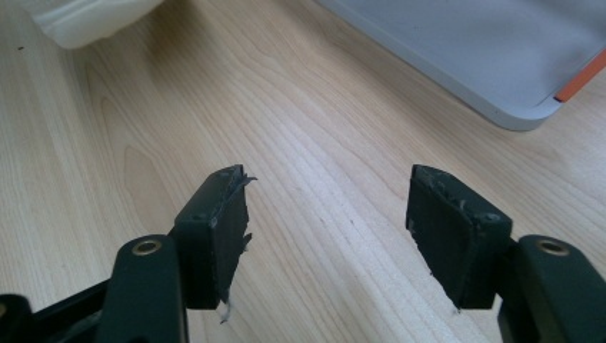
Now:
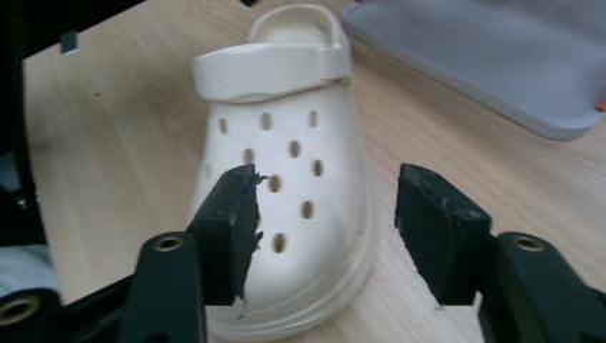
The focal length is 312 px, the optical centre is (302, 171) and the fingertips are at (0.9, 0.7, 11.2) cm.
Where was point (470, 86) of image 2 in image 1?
[428, 64]
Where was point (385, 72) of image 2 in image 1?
[340, 42]
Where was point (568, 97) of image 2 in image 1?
[528, 84]
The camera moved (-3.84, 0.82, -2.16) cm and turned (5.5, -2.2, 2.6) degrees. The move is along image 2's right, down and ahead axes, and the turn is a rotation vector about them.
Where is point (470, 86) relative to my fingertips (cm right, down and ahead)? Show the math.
Same point in image 1: (428, 64)
Lens distortion: small
Without the rotation = (428, 64) rotated by (-5.5, 2.2, -2.6) degrees = (434, 89)
Parallax in x = 434 - 470 = -36 px
Pixels from centre = 434 - 302 = 132 px
Depth = (focal length · move right - pixels from centre · move ahead) / parallax = (312 · (-3.84) - 132 · (-2.16)) / (-36) = (-1198.08 - (-285.12)) / (-36) = -912.96 / (-36) = 25.4 cm
Right of the camera ≈ 13.9 cm
Down from the camera ≈ -7.0 cm
Offset = (right, down, depth) - fingertips = (13.9, -7.0, 25.4) - (0.9, 0.7, 11.2) = (13.0, -7.7, 14.2) cm
Would the fingertips close on that exact spot? no
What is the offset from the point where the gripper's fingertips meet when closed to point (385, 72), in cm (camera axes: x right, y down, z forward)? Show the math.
Same point in image 1: (340, 42)
Lens distortion: small
Without the rotation = (340, 42) rotated by (-5.5, 2.2, -2.6) degrees = (346, 73)
Parallax in x = 346 - 385 = -39 px
Pixels from centre = 346 - 302 = 44 px
Depth = (focal length · move right - pixels from centre · move ahead) / parallax = (312 · (-3.84) - 44 · (-2.16)) / (-39) = (-1198.08 - (-95.04)) / (-39) = -1103.04 / (-39) = 28.3 cm
Right of the camera = (x - centre x) · depth / focal length = (385 - 302) · 28.3 / 312 = 7.5 cm
Down from the camera = (y - centre y) · depth / focal length = (72 - 171) · 28.3 / 312 = -9.0 cm
Offset = (right, down, depth) - fingertips = (7.5, -9.0, 28.3) - (0.9, 0.7, 11.2) = (6.6, -9.7, 17.1) cm
Would the fingertips close on that exact spot? no
